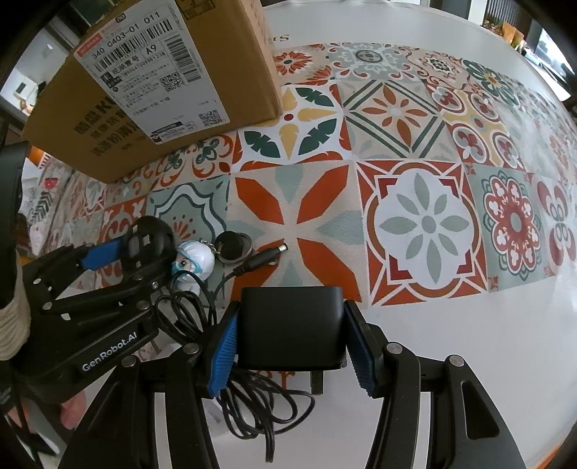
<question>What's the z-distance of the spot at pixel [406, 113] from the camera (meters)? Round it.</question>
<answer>0.14 m.</answer>
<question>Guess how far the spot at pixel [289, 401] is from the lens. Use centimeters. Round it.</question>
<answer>11 cm.</answer>
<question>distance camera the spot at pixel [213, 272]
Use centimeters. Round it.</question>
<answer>15 cm.</answer>
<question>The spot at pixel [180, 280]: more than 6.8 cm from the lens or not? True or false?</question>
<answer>True.</answer>
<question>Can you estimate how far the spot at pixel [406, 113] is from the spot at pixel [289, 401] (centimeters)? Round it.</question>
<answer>23 cm.</answer>
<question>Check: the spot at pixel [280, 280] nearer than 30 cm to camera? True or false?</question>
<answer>True.</answer>
